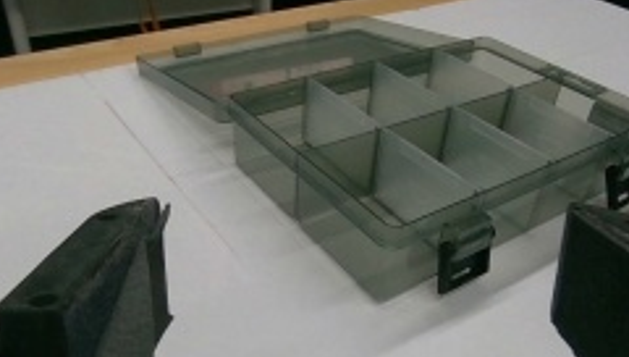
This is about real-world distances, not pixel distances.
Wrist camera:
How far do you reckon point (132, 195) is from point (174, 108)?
~9.7 centimetres.
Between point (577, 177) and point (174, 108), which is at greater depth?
Point (174, 108).
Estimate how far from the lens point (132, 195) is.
~28.6 centimetres.
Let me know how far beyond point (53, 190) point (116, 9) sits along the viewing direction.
~142.4 centimetres.
